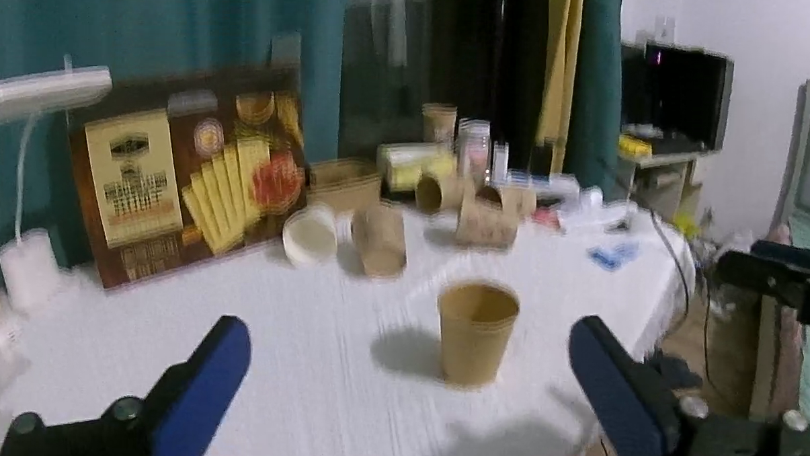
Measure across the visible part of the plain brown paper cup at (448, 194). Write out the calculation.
Actual size ~ 9.6 cm
Endpoints: (415, 194), (470, 194)
Size in pixels = 470 - 415 = 55 px
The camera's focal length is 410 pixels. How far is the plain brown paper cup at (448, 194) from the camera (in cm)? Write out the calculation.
Distance = focal length * actual size / size in pixels = 410 * 9.6 / 55 = 71.6 cm
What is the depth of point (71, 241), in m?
0.487
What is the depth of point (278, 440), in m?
0.281
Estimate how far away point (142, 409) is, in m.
0.066
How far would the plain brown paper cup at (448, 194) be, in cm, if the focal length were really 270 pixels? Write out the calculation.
Distance = focal length * actual size / size in pixels = 270 * 9.6 / 55 = 47.1 cm
